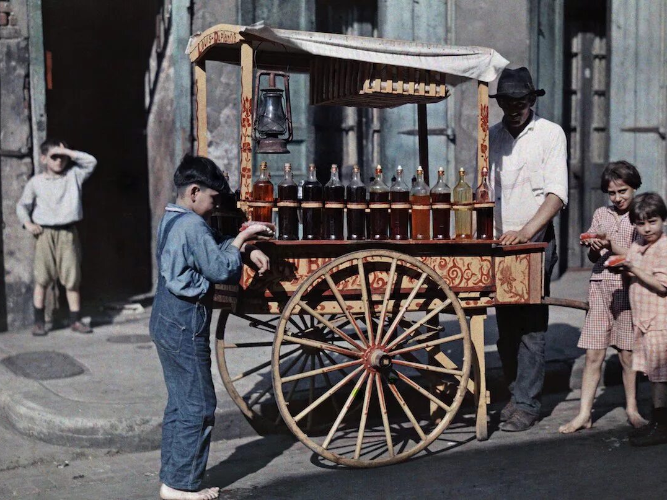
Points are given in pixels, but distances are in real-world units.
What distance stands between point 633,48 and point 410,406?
6.13 m

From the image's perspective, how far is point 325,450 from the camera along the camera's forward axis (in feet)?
14.2

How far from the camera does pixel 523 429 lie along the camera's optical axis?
201 inches

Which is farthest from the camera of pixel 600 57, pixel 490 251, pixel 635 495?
pixel 600 57

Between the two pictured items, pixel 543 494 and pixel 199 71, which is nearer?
pixel 543 494

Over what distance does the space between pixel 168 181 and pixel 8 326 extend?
6.56 feet

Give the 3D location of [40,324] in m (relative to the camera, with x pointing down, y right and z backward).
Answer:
(0.64, -2.52, -7.79)

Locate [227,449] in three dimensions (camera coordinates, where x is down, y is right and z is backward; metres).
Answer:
(1.11, -0.59, -5.03)

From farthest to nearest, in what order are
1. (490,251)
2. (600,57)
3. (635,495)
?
(600,57) > (490,251) > (635,495)

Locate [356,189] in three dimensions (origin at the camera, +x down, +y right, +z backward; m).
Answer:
(-0.31, 0.12, -4.67)

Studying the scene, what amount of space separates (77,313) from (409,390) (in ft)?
11.7

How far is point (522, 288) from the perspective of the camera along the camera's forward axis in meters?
4.80

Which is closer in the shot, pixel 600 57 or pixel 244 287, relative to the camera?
pixel 244 287

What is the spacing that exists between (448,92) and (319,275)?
4.88 feet

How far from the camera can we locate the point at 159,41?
29.3 feet

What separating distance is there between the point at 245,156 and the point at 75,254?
4.01 m

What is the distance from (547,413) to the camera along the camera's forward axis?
556 cm

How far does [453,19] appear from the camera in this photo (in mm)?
9177

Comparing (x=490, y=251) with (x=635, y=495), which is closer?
(x=635, y=495)

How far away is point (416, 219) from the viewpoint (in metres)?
4.67

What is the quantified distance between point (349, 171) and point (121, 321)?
264cm

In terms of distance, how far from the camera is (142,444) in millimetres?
5061

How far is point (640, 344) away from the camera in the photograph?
4922 mm
